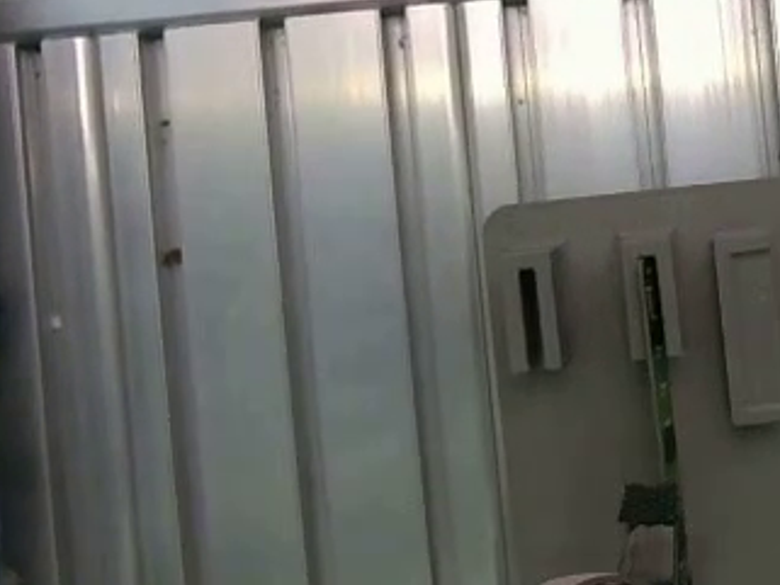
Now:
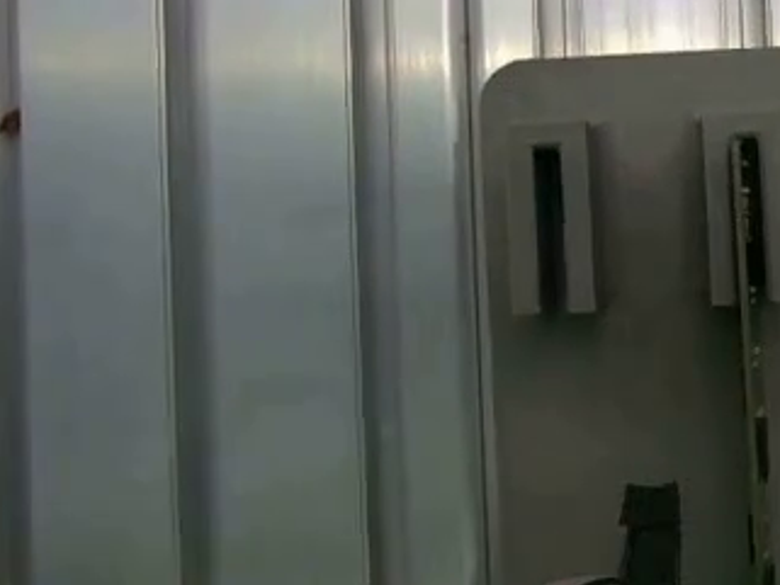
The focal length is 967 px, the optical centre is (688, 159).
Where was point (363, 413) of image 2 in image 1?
[416, 436]
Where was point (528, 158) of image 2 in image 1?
[516, 275]
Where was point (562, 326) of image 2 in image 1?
[542, 378]
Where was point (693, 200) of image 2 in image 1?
[621, 288]
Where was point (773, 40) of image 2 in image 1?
[670, 176]
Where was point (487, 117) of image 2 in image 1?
[487, 242]
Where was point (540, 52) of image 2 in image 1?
[519, 193]
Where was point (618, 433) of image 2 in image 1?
[581, 439]
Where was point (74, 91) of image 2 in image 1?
[214, 236]
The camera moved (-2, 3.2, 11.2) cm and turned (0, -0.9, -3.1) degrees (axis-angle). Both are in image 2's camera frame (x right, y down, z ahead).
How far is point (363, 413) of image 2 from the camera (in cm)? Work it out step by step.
Same point in image 1: (416, 436)
Lens distortion: small
Corrected for the turn = (416, 436) rotated by (0, 0.9, 3.1) degrees = (418, 420)
Shift in x = 418 - 363 = 55 px
Pixels from centre = 418 - 688 = -270 px
Depth = (focal length * move right - pixels from centre * move ahead) / shift = (967 * (-2) - (-270) * 11.2) / 55 = (-1934 - (-3024)) / 55 = 1090 / 55 = 19.8 cm
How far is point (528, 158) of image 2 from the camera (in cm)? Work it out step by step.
Same point in image 1: (516, 275)
Lens distortion: small
Corrected for the turn = (516, 275) rotated by (0, 0.9, 3.1) degrees = (526, 266)
Shift in y = 266 - 158 = 108 px
Pixels from centre = 266 - 159 = 107 px
Depth = (focal length * move down - pixels from centre * move ahead) / shift = (967 * 3.2 - 107 * 11.2) / 108 = (3094.4 - 1198.4) / 108 = 1896 / 108 = 17.6 cm
